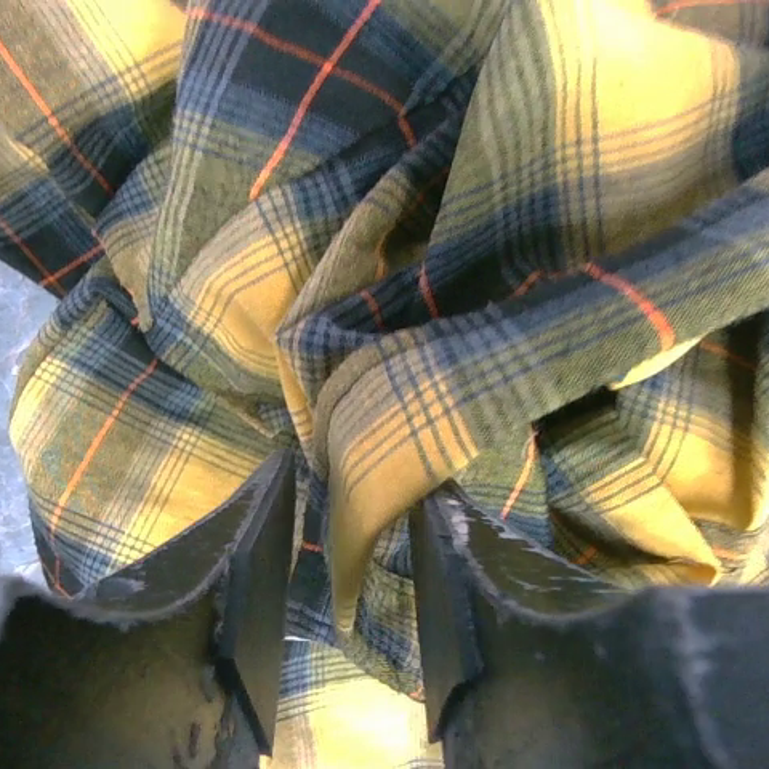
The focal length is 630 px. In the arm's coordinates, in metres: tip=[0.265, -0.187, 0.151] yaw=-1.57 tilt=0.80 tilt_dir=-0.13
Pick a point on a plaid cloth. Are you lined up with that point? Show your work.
Plaid cloth: at (521, 249)
Going straight down, the gripper lands at: (349, 464)
Offset right in the picture ≈ 0.042 m
Offset up in the picture ≈ 0.051 m
Picture right, in the arm's axes = (cos(yaw), sin(yaw)) = (cos(-1.57), sin(-1.57)) = (0.001, -1.000)
Picture up, in the arm's axes = (-sin(yaw), cos(yaw)) = (1.000, 0.001)
Move = offset right * picture right + offset up * picture up = 0.042 * (0.001, -1.000) + 0.051 * (1.000, 0.001) = (0.051, -0.042) m
Target = tip + move = (0.265, -0.187) + (0.051, -0.042) = (0.316, -0.229) m
Length of the move = sqrt(0.051^2 + (-0.042)^2) = 0.066 m
Lined up (within 0.02 m)? 0.066 >= 0.02, so no
